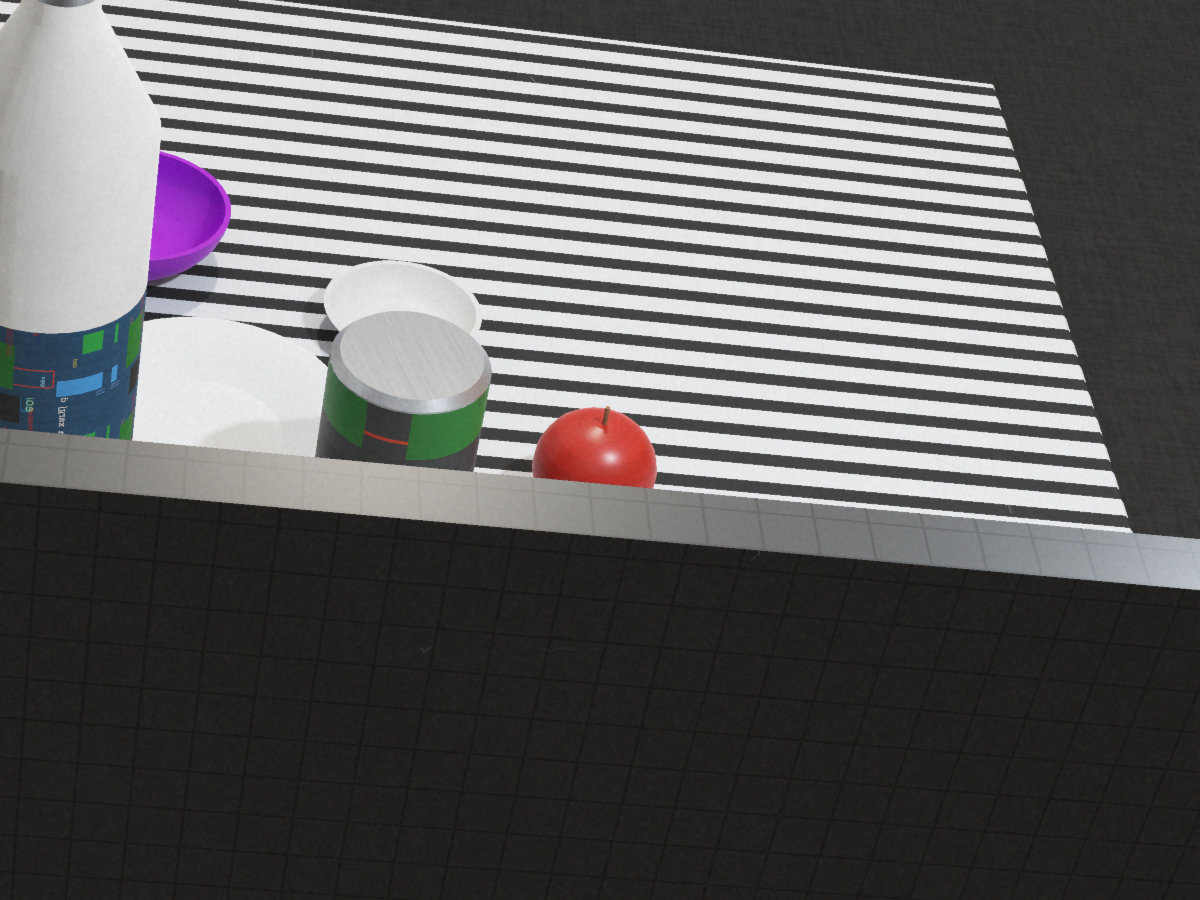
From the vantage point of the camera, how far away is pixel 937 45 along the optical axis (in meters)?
3.516

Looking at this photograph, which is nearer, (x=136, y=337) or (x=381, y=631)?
(x=381, y=631)

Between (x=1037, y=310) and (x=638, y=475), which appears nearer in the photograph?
(x=638, y=475)

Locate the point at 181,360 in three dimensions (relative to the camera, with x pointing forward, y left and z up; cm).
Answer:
(146.0, 20.8, 4.5)

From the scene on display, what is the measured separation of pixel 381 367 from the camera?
131.9 cm

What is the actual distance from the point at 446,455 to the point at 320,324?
21.7 centimetres

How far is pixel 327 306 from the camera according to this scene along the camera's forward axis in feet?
4.926

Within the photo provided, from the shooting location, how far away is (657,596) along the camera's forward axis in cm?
72.3

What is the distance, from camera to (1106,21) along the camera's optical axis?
11.928 feet

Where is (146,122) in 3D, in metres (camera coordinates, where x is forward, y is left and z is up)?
(1.201, 0.186, 0.134)

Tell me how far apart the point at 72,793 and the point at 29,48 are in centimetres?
49.0

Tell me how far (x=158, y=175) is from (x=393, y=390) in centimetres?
31.6

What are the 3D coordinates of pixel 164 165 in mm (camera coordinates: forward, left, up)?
(1561, 232, 151)

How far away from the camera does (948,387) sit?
1.572m

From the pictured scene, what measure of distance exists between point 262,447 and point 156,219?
192 millimetres

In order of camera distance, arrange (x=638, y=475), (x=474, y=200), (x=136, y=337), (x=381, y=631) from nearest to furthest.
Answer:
1. (x=381, y=631)
2. (x=136, y=337)
3. (x=638, y=475)
4. (x=474, y=200)

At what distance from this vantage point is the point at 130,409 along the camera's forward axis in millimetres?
1290

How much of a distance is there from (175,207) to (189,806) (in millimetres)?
839

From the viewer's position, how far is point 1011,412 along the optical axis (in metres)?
1.564

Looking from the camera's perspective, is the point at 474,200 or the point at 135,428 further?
the point at 474,200

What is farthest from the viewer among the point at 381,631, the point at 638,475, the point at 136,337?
the point at 638,475

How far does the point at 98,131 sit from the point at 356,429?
205mm

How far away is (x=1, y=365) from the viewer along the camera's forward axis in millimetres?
1234
